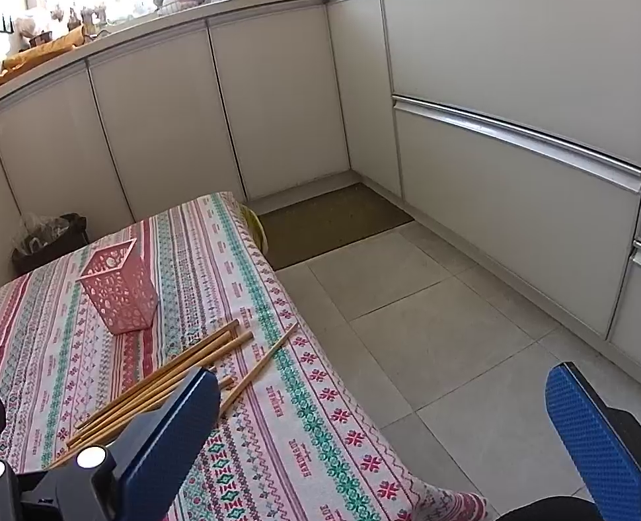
**How far would I have to move to get from the point at column 204, row 147 to the point at column 149, row 226 in a straight line, in metres? A rough figure will do.**
0.56 m

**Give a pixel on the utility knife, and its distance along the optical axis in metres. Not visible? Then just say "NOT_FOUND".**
NOT_FOUND

**Locate the holder and estimate the distance from the camera (metres). Not visible? Then just say "NOT_FOUND".**
column 117, row 289, 0.48 m

**Give the pixel coordinates of a tiled floor. Not visible? Then just say "NOT_FOUND".**
column 444, row 323

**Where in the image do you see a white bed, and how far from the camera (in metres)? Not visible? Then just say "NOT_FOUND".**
NOT_FOUND

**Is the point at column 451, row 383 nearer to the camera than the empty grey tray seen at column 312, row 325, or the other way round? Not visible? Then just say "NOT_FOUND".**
NOT_FOUND

